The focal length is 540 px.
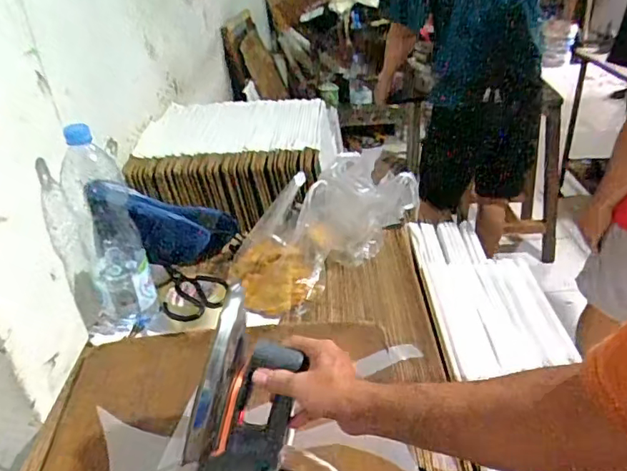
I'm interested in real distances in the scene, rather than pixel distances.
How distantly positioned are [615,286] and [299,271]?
0.90m

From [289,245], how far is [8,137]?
455 millimetres

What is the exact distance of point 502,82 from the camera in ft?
6.75

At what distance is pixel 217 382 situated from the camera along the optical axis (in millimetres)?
673

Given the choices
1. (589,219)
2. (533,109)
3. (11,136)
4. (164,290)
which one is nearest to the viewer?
(11,136)

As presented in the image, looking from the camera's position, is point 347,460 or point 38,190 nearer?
point 347,460

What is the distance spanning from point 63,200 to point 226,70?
2144mm

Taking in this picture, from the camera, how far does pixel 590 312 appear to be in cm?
143.6

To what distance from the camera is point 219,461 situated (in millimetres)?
634

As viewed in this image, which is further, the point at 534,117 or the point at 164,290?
the point at 534,117

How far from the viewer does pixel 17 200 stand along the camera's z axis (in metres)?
0.72

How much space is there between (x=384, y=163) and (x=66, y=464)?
1.90m

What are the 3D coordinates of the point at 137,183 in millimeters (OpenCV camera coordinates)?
(-486, -144, 1536)

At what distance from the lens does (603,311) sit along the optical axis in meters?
1.35

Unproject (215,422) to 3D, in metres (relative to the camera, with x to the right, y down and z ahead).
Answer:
(-0.116, 0.224, 0.655)

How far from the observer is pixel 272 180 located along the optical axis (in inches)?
59.15

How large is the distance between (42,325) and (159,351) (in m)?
0.16

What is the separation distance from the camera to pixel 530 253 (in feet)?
7.78

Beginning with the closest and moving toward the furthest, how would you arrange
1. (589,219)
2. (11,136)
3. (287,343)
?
(287,343), (11,136), (589,219)

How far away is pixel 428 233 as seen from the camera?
1479 mm

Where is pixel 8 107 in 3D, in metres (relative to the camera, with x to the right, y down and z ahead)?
(-0.389, -0.165, 0.720)

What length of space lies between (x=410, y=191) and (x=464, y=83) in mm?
1206
